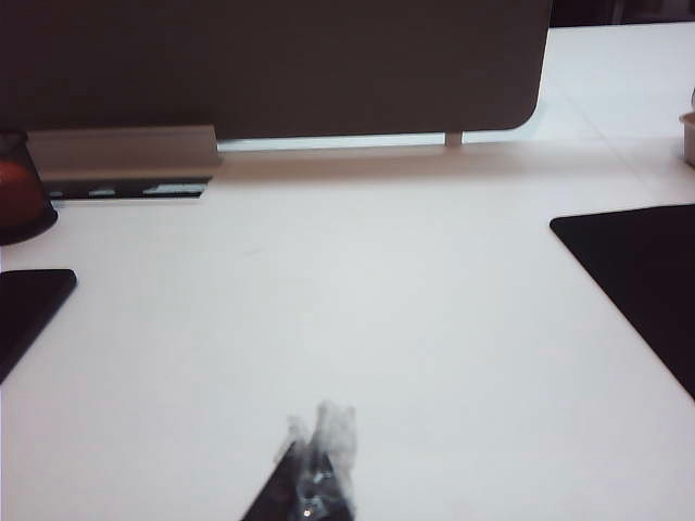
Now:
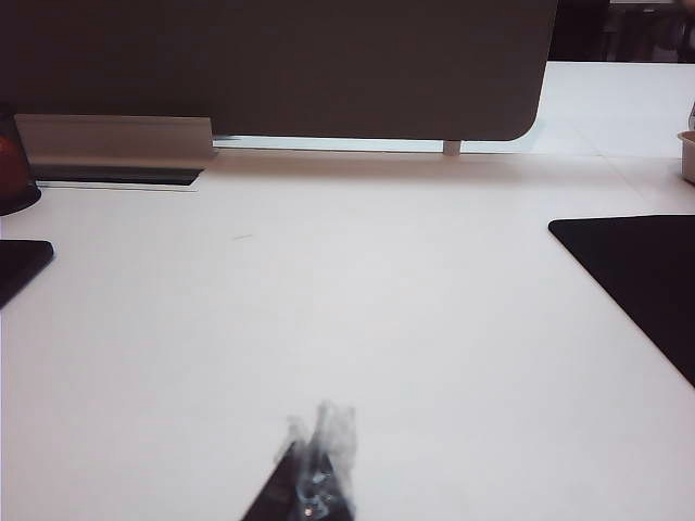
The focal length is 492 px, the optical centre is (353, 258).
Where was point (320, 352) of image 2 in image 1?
[333, 370]
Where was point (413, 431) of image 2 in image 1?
[422, 447]
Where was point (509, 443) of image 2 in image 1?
[511, 455]
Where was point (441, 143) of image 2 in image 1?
[443, 135]
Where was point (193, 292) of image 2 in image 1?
[211, 313]
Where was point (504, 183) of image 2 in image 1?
[506, 177]
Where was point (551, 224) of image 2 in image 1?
[552, 222]
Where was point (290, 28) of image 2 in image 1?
[286, 33]
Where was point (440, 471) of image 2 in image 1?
[448, 486]
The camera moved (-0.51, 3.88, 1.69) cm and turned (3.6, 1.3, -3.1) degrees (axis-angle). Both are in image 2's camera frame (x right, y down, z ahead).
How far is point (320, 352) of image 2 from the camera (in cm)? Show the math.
In image 1: (333, 370)
Lens distortion: small
Without the rotation = (333, 370) rotated by (-3.6, -1.3, 3.1) degrees = (314, 402)
Parallax in y = 402 - 352 = 50 px
Pixels from centre = 402 - 258 = 144 px
Depth = (focal length * move down - pixels from centre * move ahead) / parallax = (492 * 3.88 - 144 * 1.69) / 50 = (1908.96 - 243.36) / 50 = 1665.6 / 50 = 33.3 cm
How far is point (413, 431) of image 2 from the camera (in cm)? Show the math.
In image 1: (422, 447)
Lens distortion: small
Without the rotation = (422, 447) rotated by (-3.6, -1.3, 3.1) degrees = (401, 486)
Parallax in y = 486 - 431 = 55 px
Pixels from centre = 486 - 258 = 228 px
Depth = (focal length * move down - pixels from centre * move ahead) / parallax = (492 * 3.88 - 228 * 1.69) / 55 = (1908.96 - 385.32) / 55 = 1523.64 / 55 = 27.7 cm
